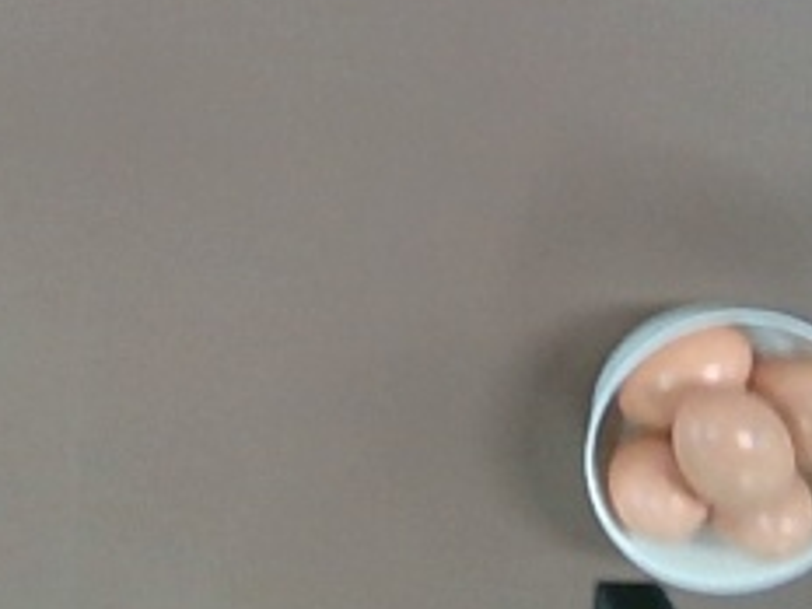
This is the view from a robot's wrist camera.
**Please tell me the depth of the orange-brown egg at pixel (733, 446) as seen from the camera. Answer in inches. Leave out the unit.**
21

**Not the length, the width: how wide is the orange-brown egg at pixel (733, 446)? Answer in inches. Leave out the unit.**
2

